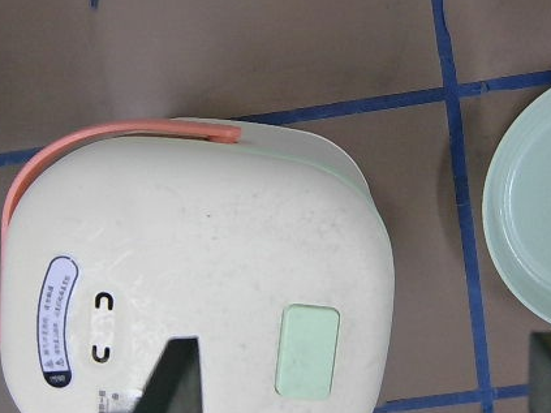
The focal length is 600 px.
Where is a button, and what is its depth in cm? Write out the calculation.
Location: (308, 348)
Edge pixels: (278, 349), (335, 355)
Span in the image = √((335 − 278)² + (355 − 349)²) = 57 px
True span ≈ 2.6 cm
Distance from the camera = focal length × true span / span in the image = 600 × 2.6 / 57 = 27.4 cm
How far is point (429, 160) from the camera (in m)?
0.45
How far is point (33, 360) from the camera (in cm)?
28.0
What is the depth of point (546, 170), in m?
0.44
